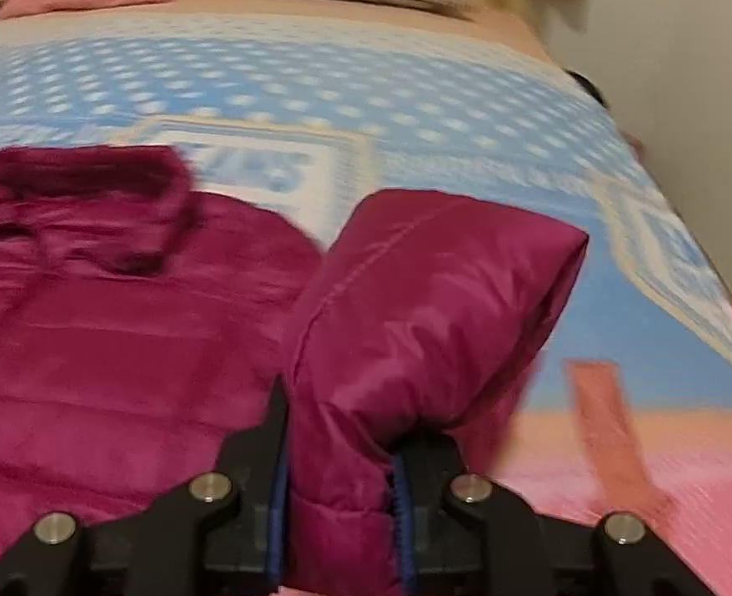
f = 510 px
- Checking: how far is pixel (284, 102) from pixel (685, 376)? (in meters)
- 0.581 m.
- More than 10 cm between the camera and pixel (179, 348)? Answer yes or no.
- Yes.
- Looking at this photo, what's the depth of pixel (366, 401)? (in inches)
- 3.2 in.
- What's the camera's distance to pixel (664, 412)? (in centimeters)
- 34.8 cm.
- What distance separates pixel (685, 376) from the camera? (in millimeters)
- 381 mm.
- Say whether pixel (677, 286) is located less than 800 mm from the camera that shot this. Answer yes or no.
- Yes.
